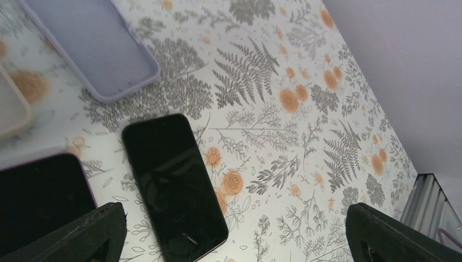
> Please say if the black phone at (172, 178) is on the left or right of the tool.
left
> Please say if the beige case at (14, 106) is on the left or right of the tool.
left
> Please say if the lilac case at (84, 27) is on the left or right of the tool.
left
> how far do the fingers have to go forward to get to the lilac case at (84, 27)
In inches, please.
7.4 in
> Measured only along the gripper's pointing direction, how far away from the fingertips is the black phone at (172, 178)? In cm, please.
12.3 cm
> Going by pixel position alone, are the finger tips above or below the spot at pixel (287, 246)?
above
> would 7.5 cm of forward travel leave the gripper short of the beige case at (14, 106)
yes
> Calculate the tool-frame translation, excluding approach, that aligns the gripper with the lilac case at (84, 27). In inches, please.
left: 6.2 in and up: 2.6 in
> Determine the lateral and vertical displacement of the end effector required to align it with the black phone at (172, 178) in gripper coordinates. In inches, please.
left: 2.5 in and down: 2.9 in
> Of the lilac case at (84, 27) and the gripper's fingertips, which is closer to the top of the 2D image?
the lilac case at (84, 27)
